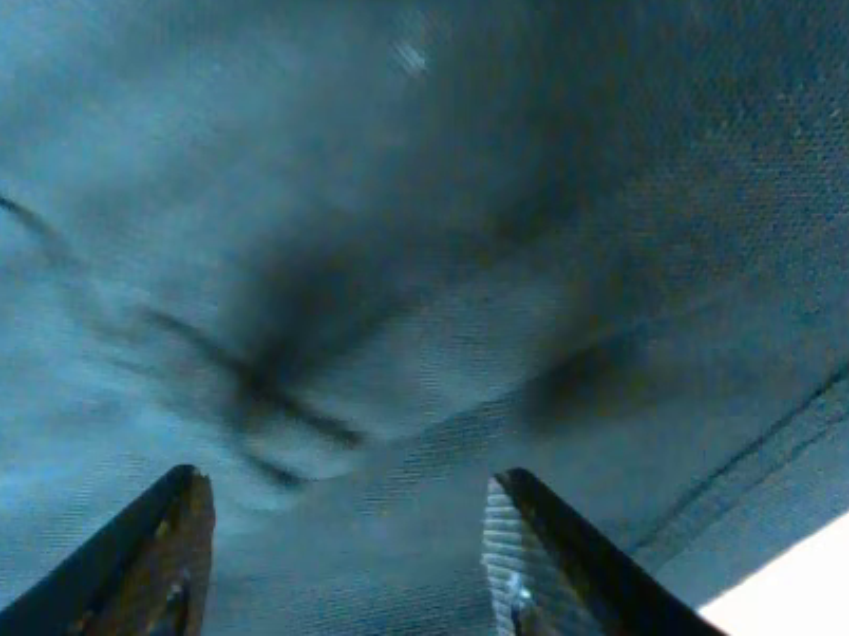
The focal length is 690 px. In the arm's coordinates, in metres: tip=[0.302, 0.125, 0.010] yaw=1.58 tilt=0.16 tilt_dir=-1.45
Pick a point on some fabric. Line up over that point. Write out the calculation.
Fabric: pixel (360, 191)
Spot straight below the gripper: (366, 409)
Gap right in the picture ≈ -0.001 m
Gap up in the picture ≈ 0.038 m
Picture right, in the arm's axes = (cos(yaw), sin(yaw)) = (cos(1.58), sin(1.58)) = (-0.009, 1.000)
Picture up, in the arm's axes = (-sin(yaw), cos(yaw)) = (-1.000, -0.009)
Move = gap right · picture right + gap up · picture up = -0.001 · (-0.009, 1.000) + 0.038 · (-1.000, -0.009) = (-0.038, -0.001) m
New position = tip + move = (0.302, 0.125) + (-0.038, -0.001) = (0.264, 0.124) m
Length of the move = √((-0.038)² + (-0.001)²) = 0.038 m
Already lined up (within 0.02 m)? 0.038 ≥ 0.02, so no
